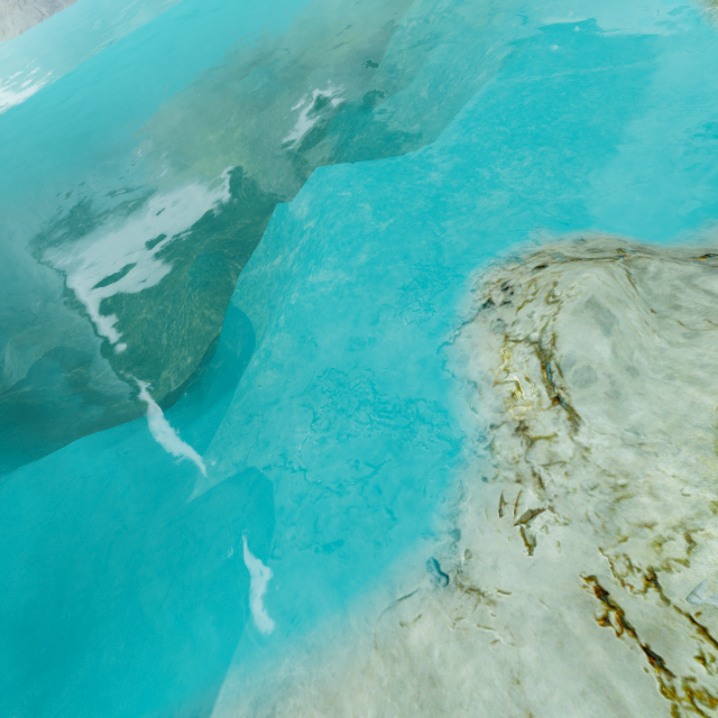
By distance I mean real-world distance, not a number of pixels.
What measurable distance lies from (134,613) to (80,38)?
104 ft

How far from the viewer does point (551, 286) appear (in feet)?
13.6

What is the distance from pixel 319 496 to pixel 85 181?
24.4 metres

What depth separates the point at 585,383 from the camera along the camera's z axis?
372cm

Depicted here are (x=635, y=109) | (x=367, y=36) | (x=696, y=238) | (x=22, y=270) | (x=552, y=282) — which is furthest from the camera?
(x=22, y=270)

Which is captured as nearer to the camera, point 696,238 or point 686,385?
point 686,385

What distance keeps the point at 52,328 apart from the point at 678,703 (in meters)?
24.1

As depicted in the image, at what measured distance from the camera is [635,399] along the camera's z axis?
356cm

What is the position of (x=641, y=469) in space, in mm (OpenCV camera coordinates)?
(2488, 975, 3166)

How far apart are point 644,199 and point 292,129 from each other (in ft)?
61.6

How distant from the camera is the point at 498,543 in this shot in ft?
11.4

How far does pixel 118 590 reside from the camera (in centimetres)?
521

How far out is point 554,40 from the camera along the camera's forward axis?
326 inches

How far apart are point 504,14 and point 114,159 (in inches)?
836

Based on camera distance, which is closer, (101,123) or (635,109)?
(635,109)

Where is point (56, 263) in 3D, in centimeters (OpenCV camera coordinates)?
(-1775, -563, 2108)

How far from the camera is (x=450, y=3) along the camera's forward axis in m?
14.2

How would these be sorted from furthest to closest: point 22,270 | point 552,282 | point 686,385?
point 22,270, point 552,282, point 686,385

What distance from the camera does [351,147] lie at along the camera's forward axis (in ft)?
45.5

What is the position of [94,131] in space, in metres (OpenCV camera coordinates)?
(-15.60, -13.42, 21.20)

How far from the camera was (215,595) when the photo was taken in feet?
14.8

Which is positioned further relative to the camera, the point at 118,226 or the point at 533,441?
the point at 118,226

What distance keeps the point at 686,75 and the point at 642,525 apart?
27.5 ft
